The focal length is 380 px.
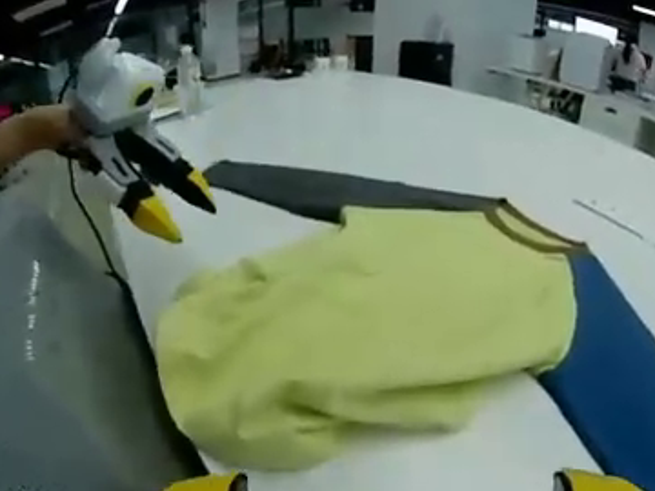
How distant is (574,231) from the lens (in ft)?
1.367

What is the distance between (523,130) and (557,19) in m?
6.018

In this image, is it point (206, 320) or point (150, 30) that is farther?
point (150, 30)

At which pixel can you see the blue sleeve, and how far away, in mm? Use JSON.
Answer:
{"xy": [641, 399], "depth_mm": 200}

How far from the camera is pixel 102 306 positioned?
35.6cm

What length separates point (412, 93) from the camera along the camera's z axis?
1155 millimetres

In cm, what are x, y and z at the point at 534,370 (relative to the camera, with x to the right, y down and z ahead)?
(14.9, 8.8, 24.0)

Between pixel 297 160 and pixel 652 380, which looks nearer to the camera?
pixel 652 380

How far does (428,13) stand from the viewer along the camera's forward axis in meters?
2.632

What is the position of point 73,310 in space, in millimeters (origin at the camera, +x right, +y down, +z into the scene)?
(-283, 55, 354)

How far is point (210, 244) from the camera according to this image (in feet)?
1.415

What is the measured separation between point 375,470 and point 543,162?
638mm

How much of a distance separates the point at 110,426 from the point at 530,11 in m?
3.762

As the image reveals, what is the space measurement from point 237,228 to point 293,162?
215 mm

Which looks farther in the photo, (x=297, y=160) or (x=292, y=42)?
(x=292, y=42)

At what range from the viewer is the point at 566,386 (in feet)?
0.733

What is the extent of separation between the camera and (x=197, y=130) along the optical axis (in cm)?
91.6

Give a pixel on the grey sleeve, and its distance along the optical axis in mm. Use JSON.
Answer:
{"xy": [350, 197], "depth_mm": 499}

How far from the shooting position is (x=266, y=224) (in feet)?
1.503
